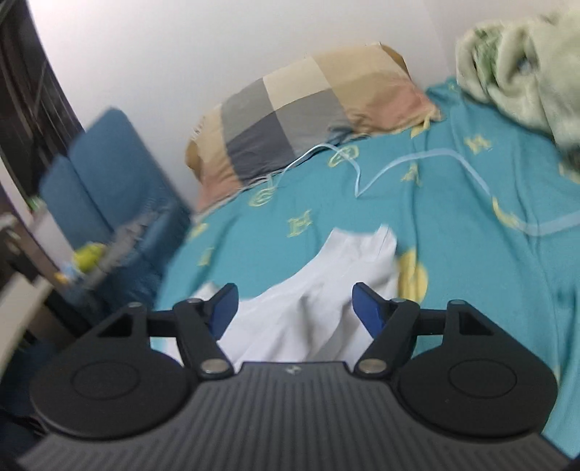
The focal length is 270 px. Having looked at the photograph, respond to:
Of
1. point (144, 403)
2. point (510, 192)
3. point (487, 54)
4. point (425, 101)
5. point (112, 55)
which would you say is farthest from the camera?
point (112, 55)

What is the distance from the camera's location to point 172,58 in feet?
2.690

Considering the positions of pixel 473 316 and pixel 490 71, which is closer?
pixel 473 316

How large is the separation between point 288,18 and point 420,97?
22.52 inches

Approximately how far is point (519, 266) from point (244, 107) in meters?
0.788

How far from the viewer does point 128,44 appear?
2.496 feet

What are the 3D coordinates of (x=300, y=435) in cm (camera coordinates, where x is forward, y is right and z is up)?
(3.7, 0.1, -3.7)

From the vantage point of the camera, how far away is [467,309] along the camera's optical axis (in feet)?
0.249

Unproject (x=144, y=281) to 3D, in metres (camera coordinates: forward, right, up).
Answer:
(0.793, -0.504, -0.191)

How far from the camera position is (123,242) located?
2.741 feet

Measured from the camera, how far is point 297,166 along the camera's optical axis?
2.123 feet

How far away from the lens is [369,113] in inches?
24.88

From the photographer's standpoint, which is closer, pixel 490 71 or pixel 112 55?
pixel 490 71

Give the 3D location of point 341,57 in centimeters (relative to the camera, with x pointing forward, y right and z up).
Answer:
(71.9, 14.6, 52.5)

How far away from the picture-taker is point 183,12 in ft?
2.386

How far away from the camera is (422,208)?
0.332 meters

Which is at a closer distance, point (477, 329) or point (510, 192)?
point (477, 329)

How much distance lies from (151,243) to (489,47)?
1.038 m

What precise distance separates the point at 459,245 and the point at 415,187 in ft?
0.474

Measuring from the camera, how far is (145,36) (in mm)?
758

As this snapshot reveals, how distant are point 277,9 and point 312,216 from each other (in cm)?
84.1

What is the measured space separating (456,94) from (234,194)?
2.091 ft

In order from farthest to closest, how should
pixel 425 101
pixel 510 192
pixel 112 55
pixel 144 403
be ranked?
pixel 112 55 > pixel 425 101 > pixel 510 192 > pixel 144 403
